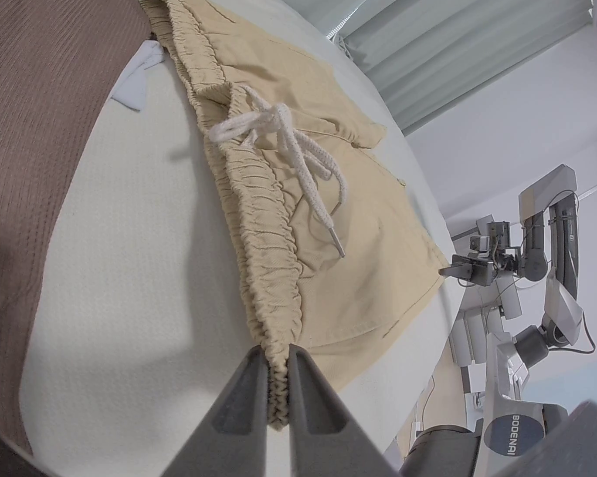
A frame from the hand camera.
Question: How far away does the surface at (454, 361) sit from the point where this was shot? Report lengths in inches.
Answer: 79.7 in

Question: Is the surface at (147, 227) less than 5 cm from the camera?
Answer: no

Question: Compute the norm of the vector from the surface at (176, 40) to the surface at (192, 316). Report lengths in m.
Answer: 0.192 m

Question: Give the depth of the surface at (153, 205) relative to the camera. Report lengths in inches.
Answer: 3.8 in

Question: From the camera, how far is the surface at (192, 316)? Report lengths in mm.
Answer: 95 mm

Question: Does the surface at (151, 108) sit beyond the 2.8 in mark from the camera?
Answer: yes

